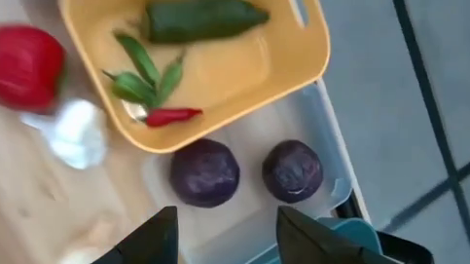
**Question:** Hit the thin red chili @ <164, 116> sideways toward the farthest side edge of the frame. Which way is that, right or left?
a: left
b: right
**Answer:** b: right

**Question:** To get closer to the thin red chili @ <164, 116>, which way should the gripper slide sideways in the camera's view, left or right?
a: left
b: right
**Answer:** a: left

